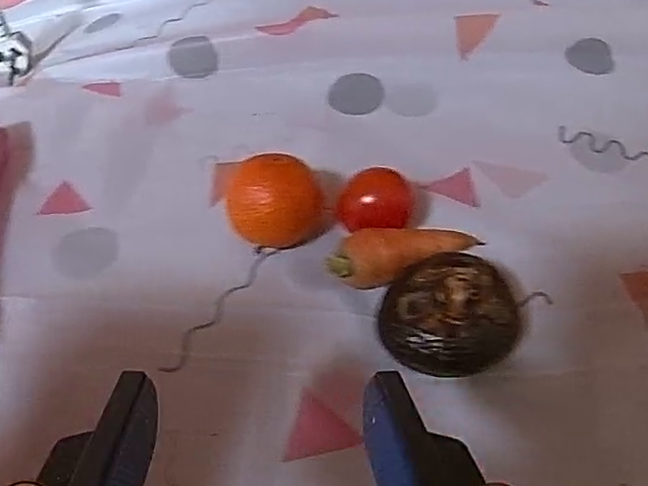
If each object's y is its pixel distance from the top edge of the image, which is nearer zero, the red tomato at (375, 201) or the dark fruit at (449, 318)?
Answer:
The red tomato
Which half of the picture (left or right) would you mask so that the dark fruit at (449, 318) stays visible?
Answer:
Left
